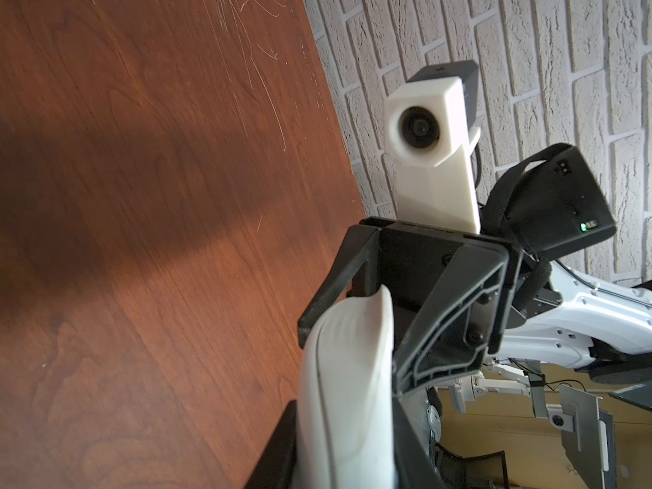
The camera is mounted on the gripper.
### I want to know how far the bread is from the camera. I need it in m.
Not in the image

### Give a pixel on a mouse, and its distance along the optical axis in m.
(348, 380), 0.074 meters

